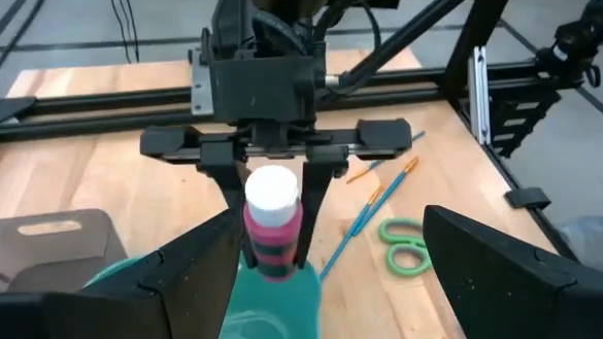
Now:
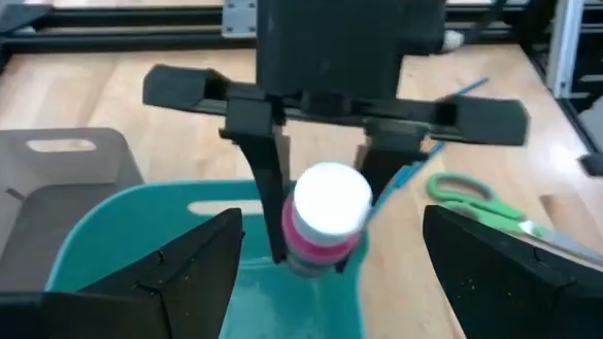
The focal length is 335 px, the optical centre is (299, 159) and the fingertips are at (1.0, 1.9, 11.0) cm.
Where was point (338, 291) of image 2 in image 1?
[303, 331]
